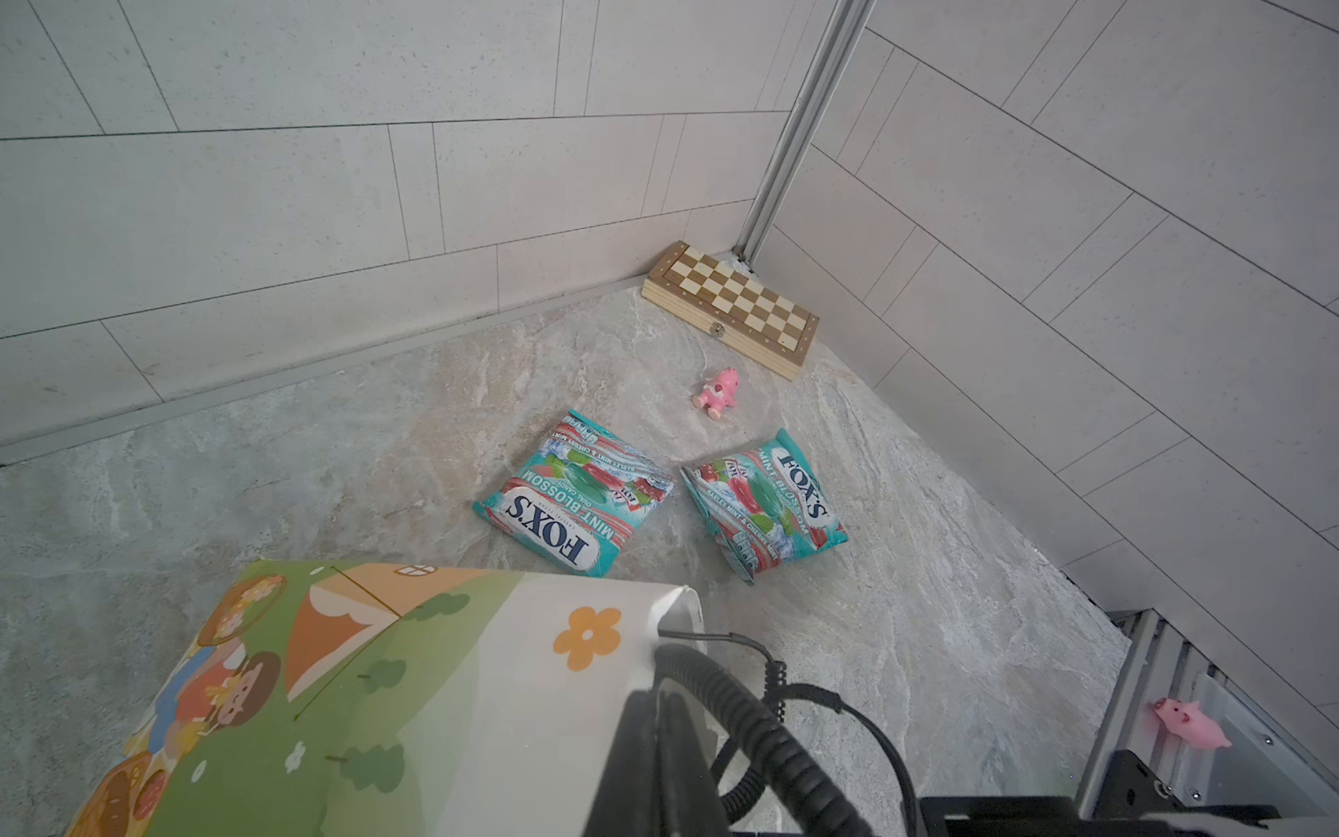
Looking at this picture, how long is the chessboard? 9.6 inches
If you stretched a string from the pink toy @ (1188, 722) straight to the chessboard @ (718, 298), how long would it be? 26.5 inches
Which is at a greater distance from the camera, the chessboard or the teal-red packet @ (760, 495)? the chessboard
